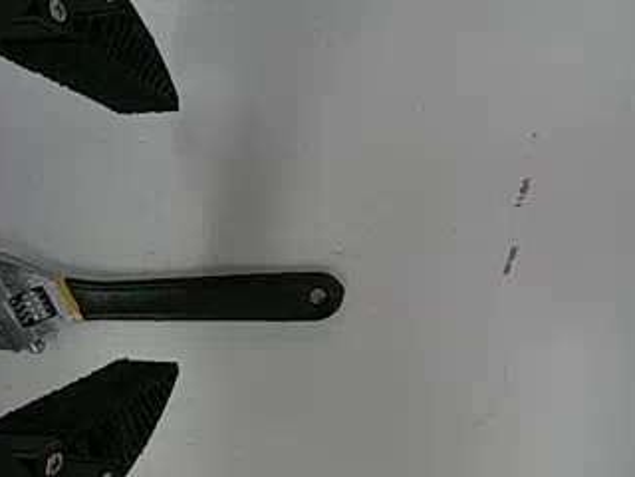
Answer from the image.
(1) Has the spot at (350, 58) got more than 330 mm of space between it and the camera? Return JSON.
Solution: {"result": false}
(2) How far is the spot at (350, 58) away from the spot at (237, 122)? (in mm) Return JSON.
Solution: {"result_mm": 62}
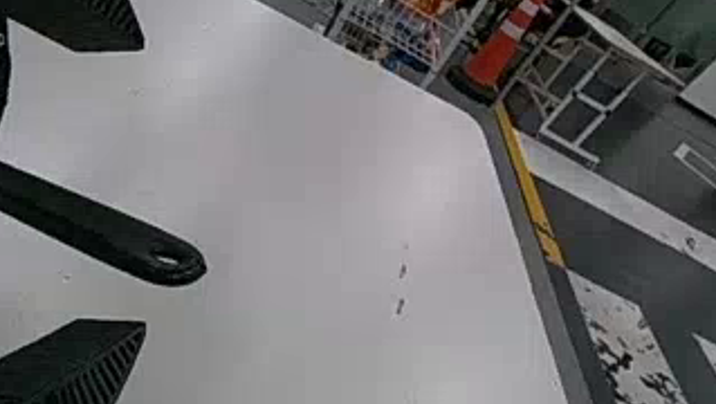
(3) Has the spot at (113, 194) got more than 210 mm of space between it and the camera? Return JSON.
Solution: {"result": true}
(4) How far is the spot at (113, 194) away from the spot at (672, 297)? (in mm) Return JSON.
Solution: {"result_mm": 2836}
